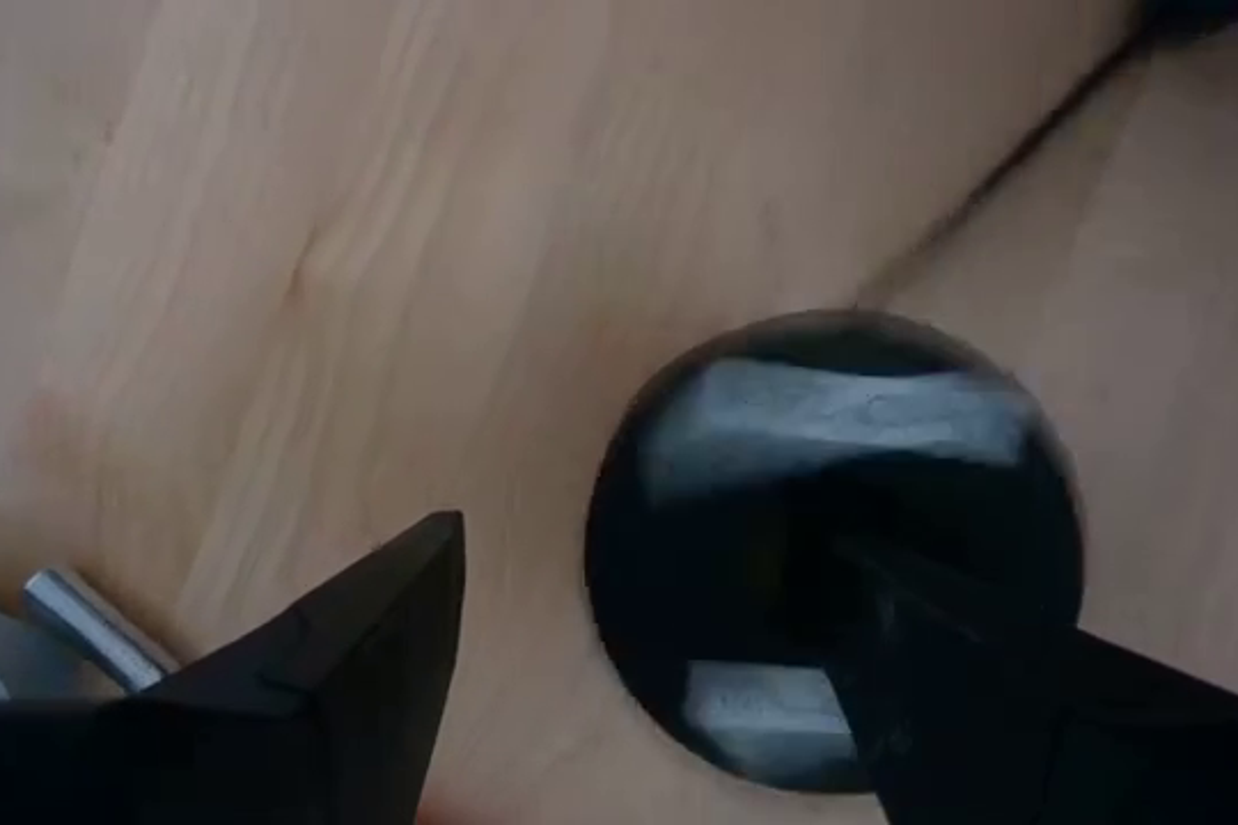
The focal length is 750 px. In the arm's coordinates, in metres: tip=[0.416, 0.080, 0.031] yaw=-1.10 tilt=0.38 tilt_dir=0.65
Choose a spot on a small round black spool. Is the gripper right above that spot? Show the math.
Small round black spool: pixel (704, 576)
Going straight down, the gripper lands at: (638, 547)
Error right in the image ~ 0.009 m
Error up in the image ~ -0.002 m
Image right, in the arm's axes = (cos(yaw), sin(yaw)) = (cos(-1.10), sin(-1.10)) = (0.454, -0.891)
Image up, in the arm's axes = (-sin(yaw), cos(yaw)) = (0.891, 0.454)
Move = error right * image right + error up * image up = 0.009 * (0.454, -0.891) + (-0.002) * (0.891, 0.454) = (0.002, -0.009) m
Goal = tip + move = (0.416, 0.080) + (0.002, -0.009) = (0.418, 0.071) m
Length of the move = sqrt(0.002**2 + (-0.009)**2) = 0.009 m
Lined up (within 0.02 m)? 0.009 < 0.02, so yes
